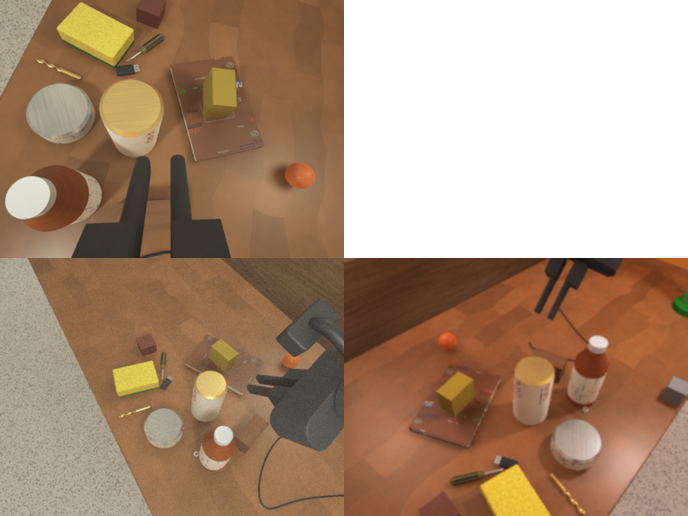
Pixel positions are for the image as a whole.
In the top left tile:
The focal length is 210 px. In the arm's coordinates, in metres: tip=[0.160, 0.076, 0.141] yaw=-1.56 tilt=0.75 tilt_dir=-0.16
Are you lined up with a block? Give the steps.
Block: at (154, 215)
Where the gripper would land if lowered vertically: (150, 181)
Offset right in the picture ≈ 0.002 m
Offset up in the picture ≈ -0.043 m
Picture right, in the arm's axes = (cos(yaw), sin(yaw)) = (cos(-1.56), sin(-1.56)) = (0.011, -1.000)
Picture up, in the arm's axes = (-sin(yaw), cos(yaw)) = (1.000, 0.011)
Move = offset right * picture right + offset up * picture up = 0.002 * (0.011, -1.000) + (-0.043) * (1.000, 0.011) = (-0.043, -0.002) m
Target = tip + move = (0.160, 0.076) + (-0.043, -0.002) = (0.117, 0.074) m
Distance to move = sqrt((-0.043)^2 + (-0.002)^2) = 0.043 m
Lined up (within 0.02 m)? 0.043 >= 0.02, so no
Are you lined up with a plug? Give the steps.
Plug: at (127, 70)
Where the gripper would land if lowered vertically: (150, 181)
Offset right in the picture ≈ -0.038 m
Offset up in the picture ≈ 0.182 m
Picture right, in the arm's axes = (cos(yaw), sin(yaw)) = (cos(-1.56), sin(-1.56)) = (0.011, -1.000)
Picture up, in the arm's axes = (-sin(yaw), cos(yaw)) = (1.000, 0.011)
Move = offset right * picture right + offset up * picture up = -0.038 * (0.011, -1.000) + 0.182 * (1.000, 0.011) = (0.182, 0.040) m
Target = tip + move = (0.160, 0.076) + (0.182, 0.040) = (0.342, 0.116) m
Distance to move = sqrt(0.182^2 + 0.040^2) = 0.186 m
Lined up (within 0.02 m)? 0.186 >= 0.02, so no
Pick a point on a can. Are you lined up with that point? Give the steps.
Can: at (132, 115)
Where the gripper would land if lowered vertically: (150, 181)
Offset right in the picture ≈ -0.023 m
Offset up in the picture ≈ 0.057 m
Picture right, in the arm's axes = (cos(yaw), sin(yaw)) = (cos(-1.56), sin(-1.56)) = (0.011, -1.000)
Picture up, in the arm's axes = (-sin(yaw), cos(yaw)) = (1.000, 0.011)
Move = offset right * picture right + offset up * picture up = -0.023 * (0.011, -1.000) + 0.057 * (1.000, 0.011) = (0.057, 0.024) m
Target = tip + move = (0.160, 0.076) + (0.057, 0.024) = (0.217, 0.100) m
Distance to move = sqrt(0.057^2 + 0.024^2) = 0.062 m
Lined up (within 0.02 m)? 0.062 >= 0.02, so no
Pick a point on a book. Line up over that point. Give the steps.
Book: at (212, 130)
Where the gripper would land if lowered vertically: (150, 181)
Offset right in the picture ≈ 0.098 m
Offset up in the picture ≈ 0.076 m
Picture right, in the arm's axes = (cos(yaw), sin(yaw)) = (cos(-1.56), sin(-1.56)) = (0.011, -1.000)
Picture up, in the arm's axes = (-sin(yaw), cos(yaw)) = (1.000, 0.011)
Move = offset right * picture right + offset up * picture up = 0.098 * (0.011, -1.000) + 0.076 * (1.000, 0.011) = (0.077, -0.097) m
Target = tip + move = (0.160, 0.076) + (0.077, -0.097) = (0.237, -0.021) m
Distance to move = sqrt(0.077^2 + (-0.097)^2) = 0.124 m
Already lined up (within 0.02 m)? 0.124 >= 0.02, so no
